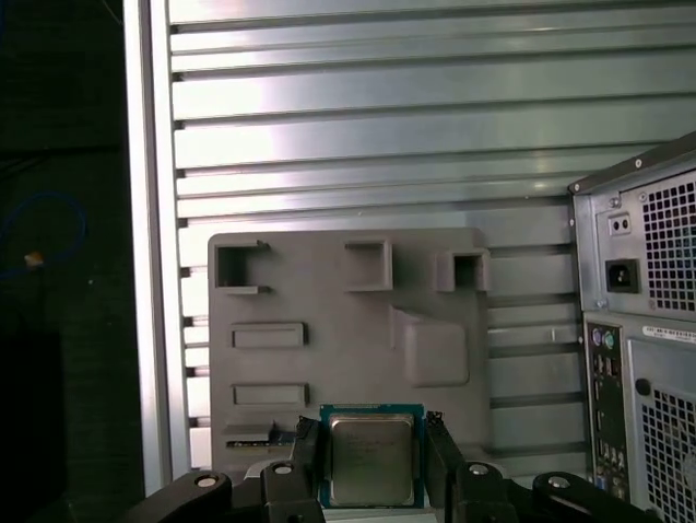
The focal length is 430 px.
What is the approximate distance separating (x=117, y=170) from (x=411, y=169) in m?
1.122

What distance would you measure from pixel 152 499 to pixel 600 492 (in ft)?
0.337

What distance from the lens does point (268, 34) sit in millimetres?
355

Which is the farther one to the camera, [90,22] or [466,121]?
[90,22]

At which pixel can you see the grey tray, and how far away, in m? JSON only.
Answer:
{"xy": [349, 327], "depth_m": 0.337}

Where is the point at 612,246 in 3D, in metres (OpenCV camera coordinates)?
(0.196, -0.011, 0.317)

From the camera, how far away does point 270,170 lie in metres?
0.351

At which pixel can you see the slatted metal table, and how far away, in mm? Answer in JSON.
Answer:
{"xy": [380, 130], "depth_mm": 352}

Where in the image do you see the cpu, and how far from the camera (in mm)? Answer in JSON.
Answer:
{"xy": [372, 467], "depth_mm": 147}

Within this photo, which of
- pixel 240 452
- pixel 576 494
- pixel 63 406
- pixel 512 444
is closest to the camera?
pixel 576 494

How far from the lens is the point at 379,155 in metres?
0.351

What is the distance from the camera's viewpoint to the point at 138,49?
13.90 inches

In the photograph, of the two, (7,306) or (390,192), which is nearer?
(390,192)

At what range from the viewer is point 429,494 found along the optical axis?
13.4 cm

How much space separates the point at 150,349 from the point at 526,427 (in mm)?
307

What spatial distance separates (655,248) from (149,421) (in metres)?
0.386

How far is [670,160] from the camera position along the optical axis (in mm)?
240

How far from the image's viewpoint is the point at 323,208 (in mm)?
349

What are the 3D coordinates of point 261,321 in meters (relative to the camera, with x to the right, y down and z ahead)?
(-0.067, 0.047, 0.338)

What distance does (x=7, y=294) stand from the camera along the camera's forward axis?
1191 millimetres
